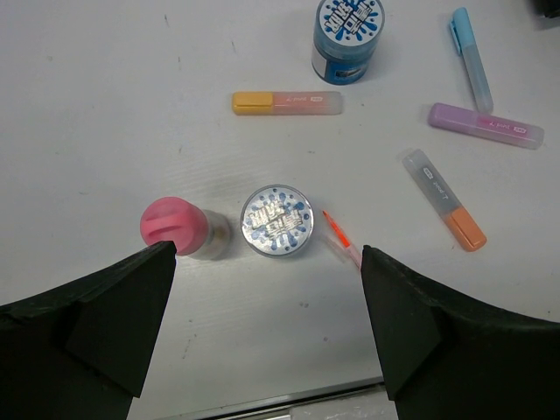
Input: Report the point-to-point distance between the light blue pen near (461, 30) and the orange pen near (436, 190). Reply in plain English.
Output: I get 176 mm.
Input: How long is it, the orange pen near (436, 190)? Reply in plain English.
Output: It measures roughly 117 mm.
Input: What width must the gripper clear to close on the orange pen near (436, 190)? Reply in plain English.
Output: About 23 mm.
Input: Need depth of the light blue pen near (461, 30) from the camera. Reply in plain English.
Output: Its depth is about 363 mm.
